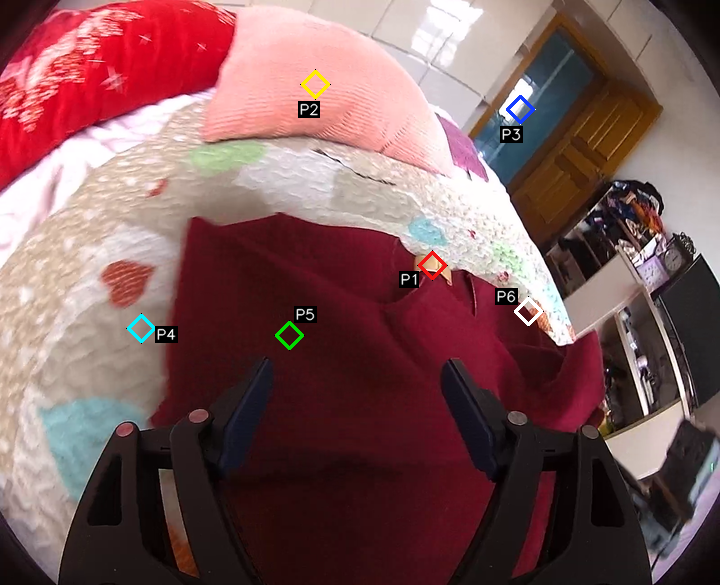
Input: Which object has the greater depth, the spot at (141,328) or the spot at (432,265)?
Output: spot at (432,265)
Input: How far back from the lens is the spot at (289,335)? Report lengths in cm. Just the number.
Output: 16.0
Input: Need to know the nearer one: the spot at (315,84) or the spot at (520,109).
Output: spot at (315,84)
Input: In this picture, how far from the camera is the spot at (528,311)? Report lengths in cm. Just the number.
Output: 30.0
